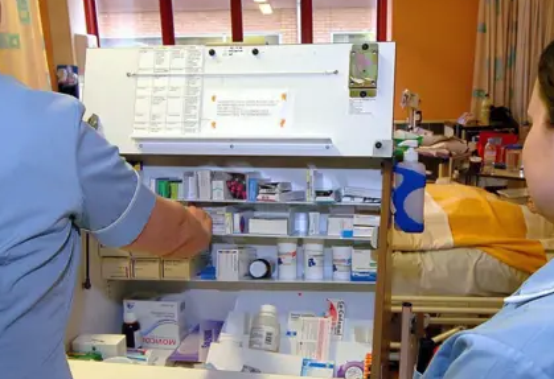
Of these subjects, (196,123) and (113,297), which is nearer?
(196,123)

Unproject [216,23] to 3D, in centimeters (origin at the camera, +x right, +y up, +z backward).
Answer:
(-61, 167, -563)

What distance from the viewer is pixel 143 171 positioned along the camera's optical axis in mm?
1611

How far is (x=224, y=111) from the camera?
140 centimetres

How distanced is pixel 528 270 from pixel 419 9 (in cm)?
314

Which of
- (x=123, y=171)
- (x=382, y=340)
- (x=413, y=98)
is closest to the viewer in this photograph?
(x=123, y=171)

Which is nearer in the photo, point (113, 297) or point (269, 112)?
point (269, 112)

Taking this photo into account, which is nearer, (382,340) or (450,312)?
(382,340)

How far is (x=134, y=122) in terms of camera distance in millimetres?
1441

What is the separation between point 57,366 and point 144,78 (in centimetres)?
83

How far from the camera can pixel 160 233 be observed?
1.03 meters

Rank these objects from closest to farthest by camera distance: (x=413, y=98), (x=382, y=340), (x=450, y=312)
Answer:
1. (x=382, y=340)
2. (x=450, y=312)
3. (x=413, y=98)

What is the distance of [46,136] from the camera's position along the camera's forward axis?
30.1 inches

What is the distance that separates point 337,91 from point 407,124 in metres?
2.43

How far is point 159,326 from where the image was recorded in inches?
66.1

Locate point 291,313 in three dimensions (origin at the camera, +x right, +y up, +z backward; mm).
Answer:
(44, -373, -1643)

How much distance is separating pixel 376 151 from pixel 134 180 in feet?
2.04

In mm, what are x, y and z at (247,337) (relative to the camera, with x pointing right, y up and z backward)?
(-86, -440, -1626)

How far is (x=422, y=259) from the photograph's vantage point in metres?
2.28

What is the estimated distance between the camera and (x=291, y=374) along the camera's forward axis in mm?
1468

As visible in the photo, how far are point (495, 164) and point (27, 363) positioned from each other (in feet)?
11.0

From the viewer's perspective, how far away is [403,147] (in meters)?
1.39

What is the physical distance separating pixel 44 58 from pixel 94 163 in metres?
1.97
